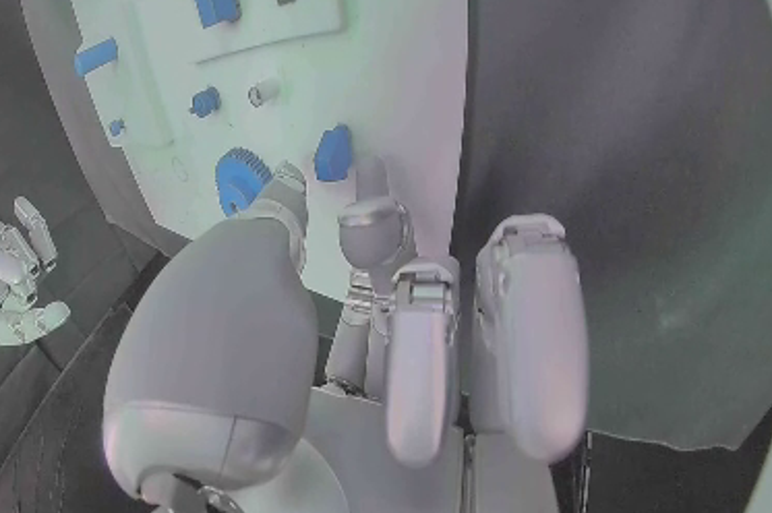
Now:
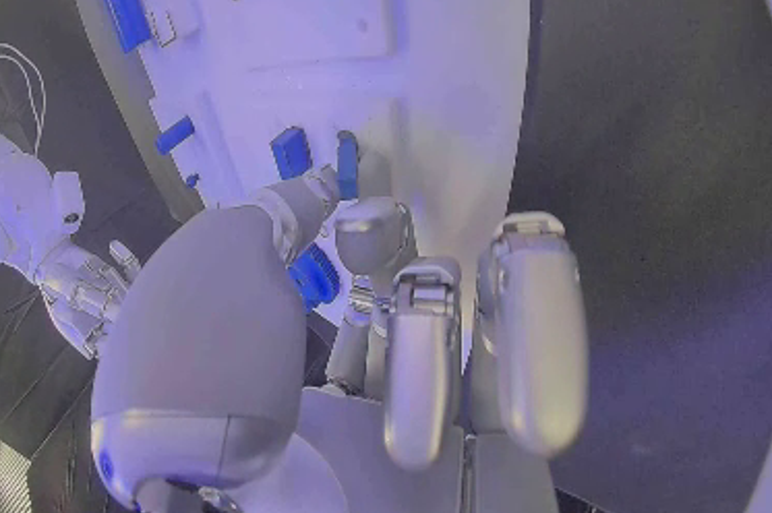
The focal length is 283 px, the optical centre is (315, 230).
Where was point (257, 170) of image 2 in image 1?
[181, 74]
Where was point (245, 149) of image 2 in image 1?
[168, 53]
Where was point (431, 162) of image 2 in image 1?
out of view
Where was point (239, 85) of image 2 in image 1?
out of view
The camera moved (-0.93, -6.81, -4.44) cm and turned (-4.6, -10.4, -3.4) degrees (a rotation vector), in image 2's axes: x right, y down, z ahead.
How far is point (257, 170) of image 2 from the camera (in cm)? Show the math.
In image 1: (181, 74)
Lens distortion: too large to triangulate
Depth ≈ 22.6 cm
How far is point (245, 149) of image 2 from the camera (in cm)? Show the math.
In image 1: (168, 53)
Lens distortion: too large to triangulate
Depth ≈ 22.2 cm
